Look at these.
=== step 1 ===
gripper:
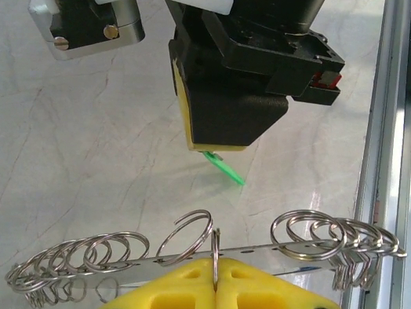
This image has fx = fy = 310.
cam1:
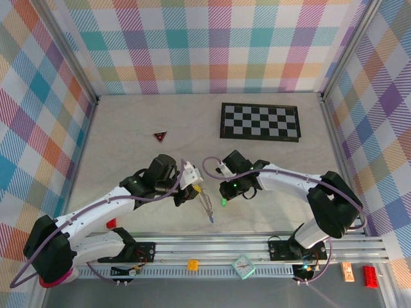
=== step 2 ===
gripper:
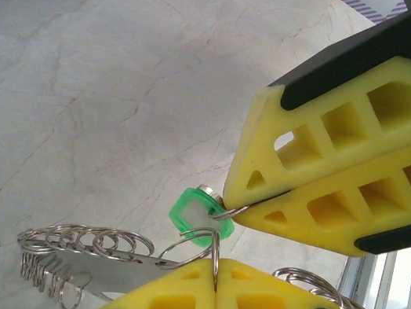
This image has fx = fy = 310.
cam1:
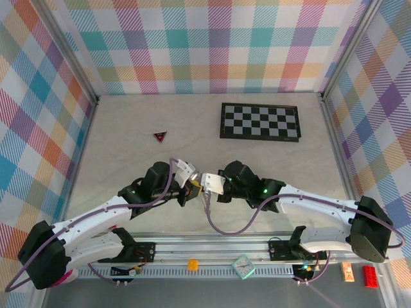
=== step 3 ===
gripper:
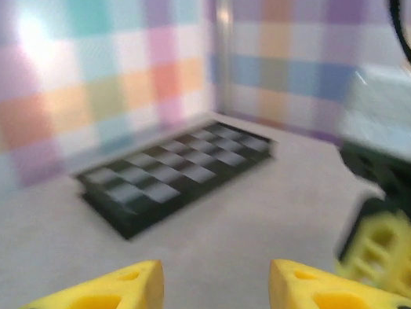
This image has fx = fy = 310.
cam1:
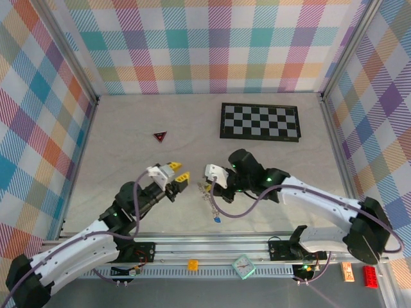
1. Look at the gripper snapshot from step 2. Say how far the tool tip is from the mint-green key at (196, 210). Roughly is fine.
It's 0.02 m.
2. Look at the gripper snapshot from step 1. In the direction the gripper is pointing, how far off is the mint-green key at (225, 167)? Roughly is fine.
I'd say 0.15 m.
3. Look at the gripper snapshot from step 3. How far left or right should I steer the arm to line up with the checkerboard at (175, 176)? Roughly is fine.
Something like 0.07 m to the left.
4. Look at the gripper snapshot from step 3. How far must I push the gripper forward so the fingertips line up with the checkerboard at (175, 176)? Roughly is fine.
0.40 m in the pointing direction.
